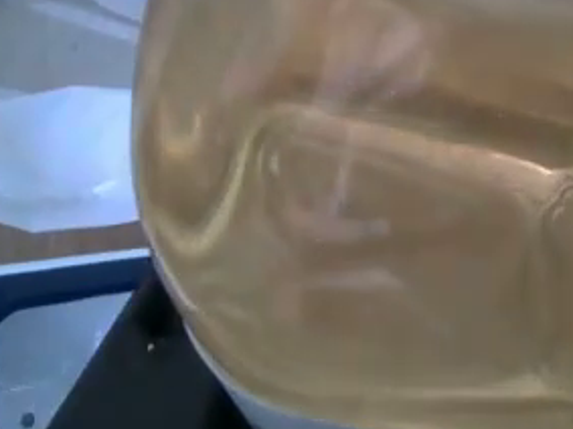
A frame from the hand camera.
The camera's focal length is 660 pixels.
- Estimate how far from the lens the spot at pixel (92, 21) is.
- In camera coordinates, the spot at pixel (92, 21) has a depth of 330 mm.
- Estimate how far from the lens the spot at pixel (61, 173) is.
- In camera coordinates, the spot at pixel (61, 173) has a depth of 235 mm.
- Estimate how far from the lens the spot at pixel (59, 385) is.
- In camera coordinates, the spot at pixel (59, 385) has a depth of 208 mm.
